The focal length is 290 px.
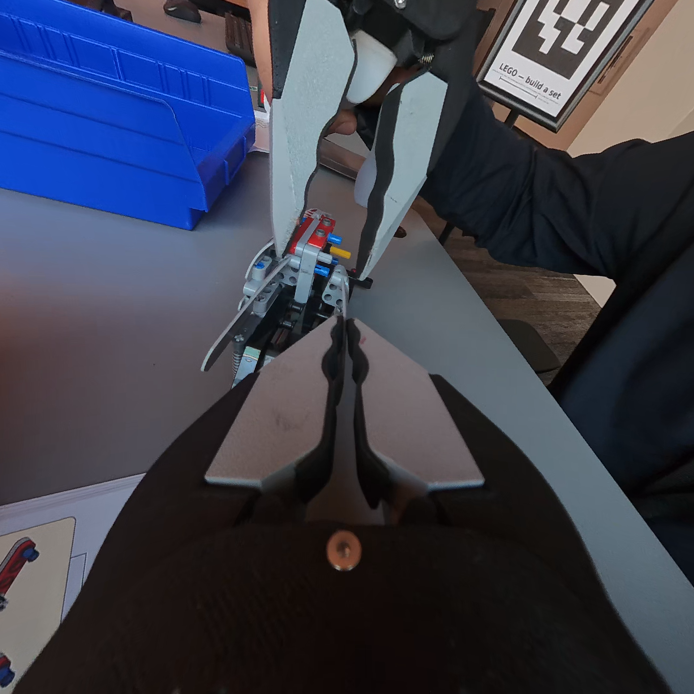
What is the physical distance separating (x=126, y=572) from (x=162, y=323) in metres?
0.192

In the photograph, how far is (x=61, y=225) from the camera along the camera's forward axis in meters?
0.242

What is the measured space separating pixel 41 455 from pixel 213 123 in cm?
39.9

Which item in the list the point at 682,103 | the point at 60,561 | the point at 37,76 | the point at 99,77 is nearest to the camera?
the point at 60,561

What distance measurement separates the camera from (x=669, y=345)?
24.6 centimetres

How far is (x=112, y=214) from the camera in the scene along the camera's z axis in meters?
0.265

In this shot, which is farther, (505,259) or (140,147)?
(505,259)

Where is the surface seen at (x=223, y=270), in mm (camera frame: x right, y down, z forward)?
(-110, -67, 258)

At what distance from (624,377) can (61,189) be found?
528mm

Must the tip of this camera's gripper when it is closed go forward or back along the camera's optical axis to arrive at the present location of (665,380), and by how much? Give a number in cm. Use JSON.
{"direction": "forward", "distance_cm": 9.5}

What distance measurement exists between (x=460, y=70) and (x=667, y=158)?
11.00 inches

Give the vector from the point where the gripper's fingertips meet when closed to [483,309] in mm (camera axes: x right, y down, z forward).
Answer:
(153, -27, 174)

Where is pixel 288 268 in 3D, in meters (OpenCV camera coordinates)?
(-0.032, -0.043, 0.160)

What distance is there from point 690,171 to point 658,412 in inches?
8.53

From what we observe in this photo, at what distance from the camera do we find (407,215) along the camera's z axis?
42.9cm

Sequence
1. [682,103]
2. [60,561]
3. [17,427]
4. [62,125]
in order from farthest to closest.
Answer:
[682,103]
[62,125]
[17,427]
[60,561]

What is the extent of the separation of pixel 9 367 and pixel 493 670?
248 mm

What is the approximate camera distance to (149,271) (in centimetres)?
23.5

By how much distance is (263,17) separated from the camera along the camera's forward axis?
13.7 cm

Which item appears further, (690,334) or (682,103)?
(682,103)

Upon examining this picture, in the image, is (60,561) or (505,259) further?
(505,259)

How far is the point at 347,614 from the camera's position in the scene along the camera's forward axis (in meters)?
0.043

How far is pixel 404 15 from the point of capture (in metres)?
0.125

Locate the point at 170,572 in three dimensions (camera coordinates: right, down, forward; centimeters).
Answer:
(-2.9, 3.6, 4.7)

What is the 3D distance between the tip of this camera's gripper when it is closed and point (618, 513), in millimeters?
241

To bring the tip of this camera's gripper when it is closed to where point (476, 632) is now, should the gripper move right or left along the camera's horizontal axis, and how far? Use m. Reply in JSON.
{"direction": "right", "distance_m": 0.019}

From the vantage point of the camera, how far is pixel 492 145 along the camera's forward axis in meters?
0.294
